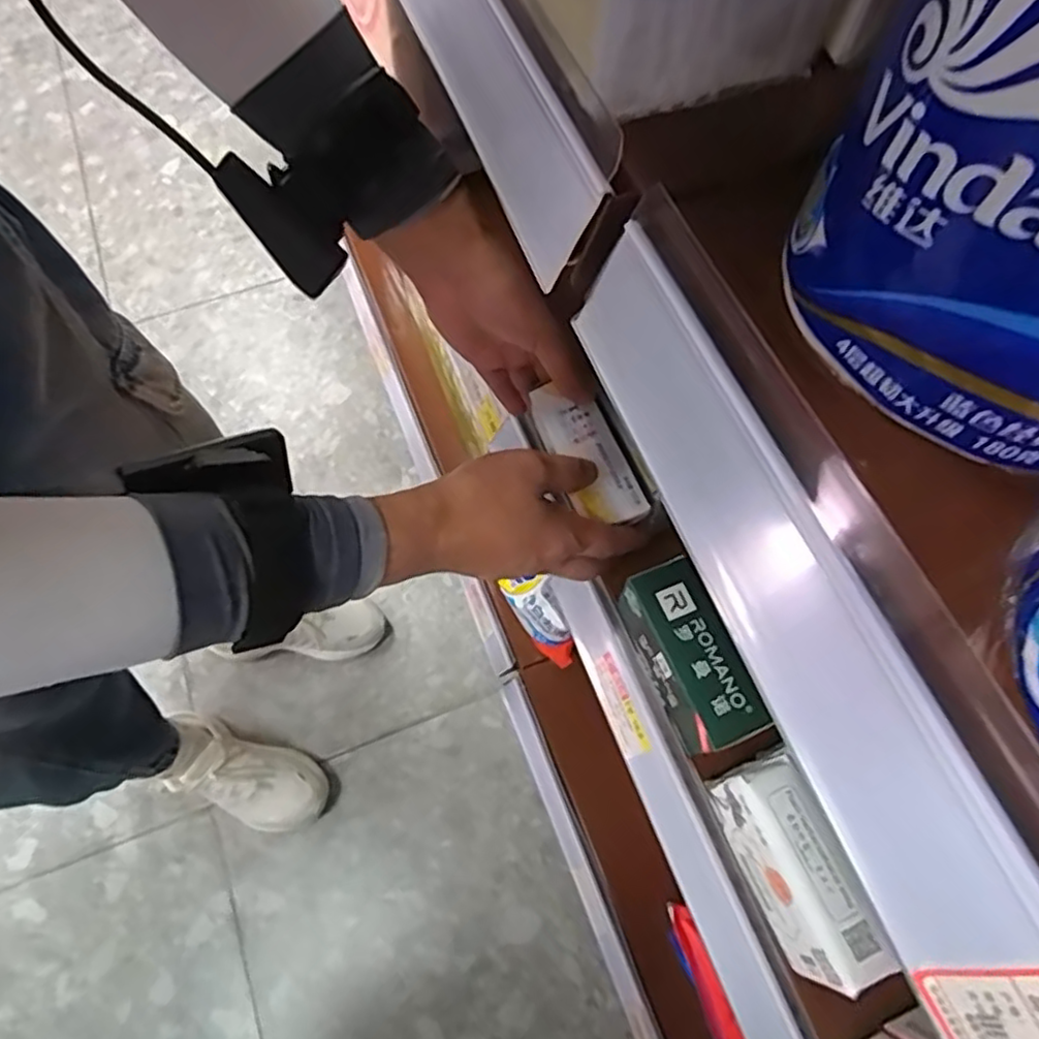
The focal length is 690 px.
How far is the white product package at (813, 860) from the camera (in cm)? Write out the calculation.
Opposite edges: (737, 767), (858, 998)
Actual size ≈ 13.1 cm
Size in pixels = √((858 - 737)² + (998 - 767)²) = 261 px
Depth = focal length × actual size / size in pixels = 690 × 13.1 / 261 = 34.6 cm
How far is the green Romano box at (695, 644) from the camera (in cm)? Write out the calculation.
Opposite edges: (646, 569), (734, 745)
Actual size ≈ 11.0 cm
Size in pixels = √((734 - 646)² + (745 - 569)²) = 197 px
Depth = focal length × actual size / size in pixels = 690 × 11.0 / 197 = 38.5 cm
